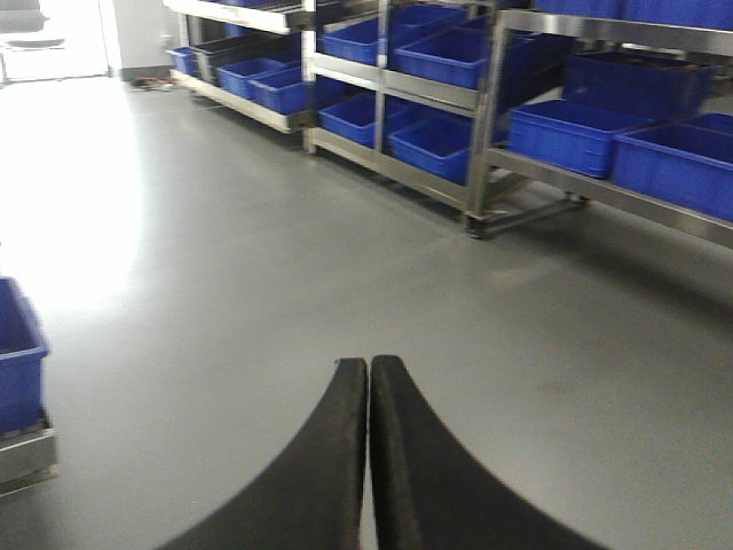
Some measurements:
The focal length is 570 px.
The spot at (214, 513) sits 0.2 feet from the camera.
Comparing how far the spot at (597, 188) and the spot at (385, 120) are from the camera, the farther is the spot at (385, 120).
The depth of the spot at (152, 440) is 4.5 feet.
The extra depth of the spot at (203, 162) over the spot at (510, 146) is 3.4 feet.
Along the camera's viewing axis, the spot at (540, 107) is 7.4 feet out.
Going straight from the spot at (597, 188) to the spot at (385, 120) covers 4.0 feet.
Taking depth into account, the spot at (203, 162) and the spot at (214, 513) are 11.0 feet apart.
